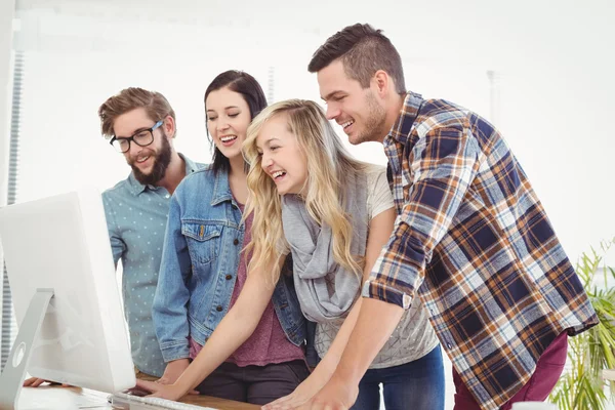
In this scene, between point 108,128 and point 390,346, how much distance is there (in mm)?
1295

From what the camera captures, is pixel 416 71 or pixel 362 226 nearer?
pixel 362 226

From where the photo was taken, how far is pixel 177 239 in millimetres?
2006

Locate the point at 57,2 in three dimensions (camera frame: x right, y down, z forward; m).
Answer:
(-1.50, -1.22, 4.25)

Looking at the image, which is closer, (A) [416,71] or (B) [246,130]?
(B) [246,130]

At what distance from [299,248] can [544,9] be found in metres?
3.55

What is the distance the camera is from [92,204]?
1.29 metres

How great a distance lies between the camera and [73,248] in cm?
128

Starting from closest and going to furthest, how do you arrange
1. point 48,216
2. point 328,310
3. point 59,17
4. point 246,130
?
point 48,216, point 328,310, point 246,130, point 59,17

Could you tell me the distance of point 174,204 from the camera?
6.67 ft

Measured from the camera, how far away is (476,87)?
16.4 ft

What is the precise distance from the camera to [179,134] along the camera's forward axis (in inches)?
177

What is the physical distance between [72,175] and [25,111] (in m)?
0.47

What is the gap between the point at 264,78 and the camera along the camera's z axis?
15.5 feet

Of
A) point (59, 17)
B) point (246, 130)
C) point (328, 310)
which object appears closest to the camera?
point (328, 310)

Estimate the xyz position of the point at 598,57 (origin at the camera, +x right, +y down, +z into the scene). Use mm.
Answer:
(1975, -1000, 4793)

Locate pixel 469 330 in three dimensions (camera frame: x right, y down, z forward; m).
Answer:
(0.33, 0.25, 1.42)

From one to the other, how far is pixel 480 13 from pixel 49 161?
112 inches

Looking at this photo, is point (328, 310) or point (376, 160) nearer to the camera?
point (328, 310)

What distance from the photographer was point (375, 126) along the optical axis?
1705 millimetres

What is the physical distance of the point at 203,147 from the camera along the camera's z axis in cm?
453

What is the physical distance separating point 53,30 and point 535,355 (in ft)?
12.3

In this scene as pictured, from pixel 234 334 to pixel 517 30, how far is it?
3.66 meters
